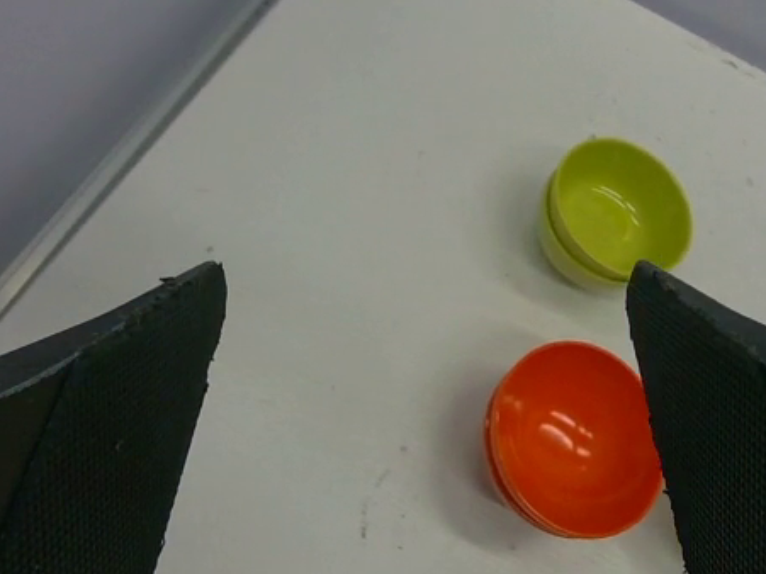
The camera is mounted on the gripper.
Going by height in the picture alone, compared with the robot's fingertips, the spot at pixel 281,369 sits lower.
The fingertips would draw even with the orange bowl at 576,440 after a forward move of 9.3 cm.
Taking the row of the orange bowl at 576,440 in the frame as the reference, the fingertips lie above it.
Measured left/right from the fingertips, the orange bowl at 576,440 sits 8.9 cm to the right.
